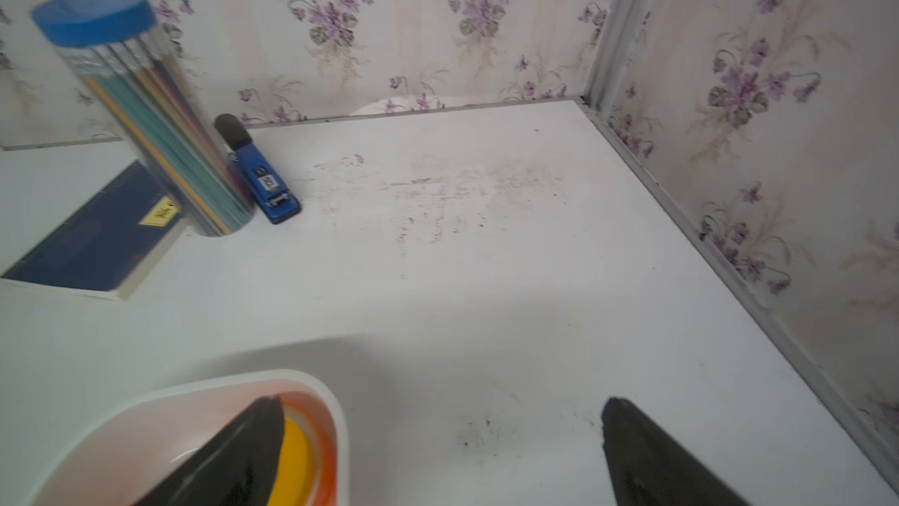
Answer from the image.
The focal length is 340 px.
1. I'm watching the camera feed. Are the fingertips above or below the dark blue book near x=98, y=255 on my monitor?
below
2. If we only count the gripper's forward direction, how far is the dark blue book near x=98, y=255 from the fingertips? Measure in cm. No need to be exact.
about 22 cm
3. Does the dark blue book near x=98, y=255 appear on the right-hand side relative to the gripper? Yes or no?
no
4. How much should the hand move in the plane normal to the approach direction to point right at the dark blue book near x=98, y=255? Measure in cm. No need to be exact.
34 cm left, 9 cm down
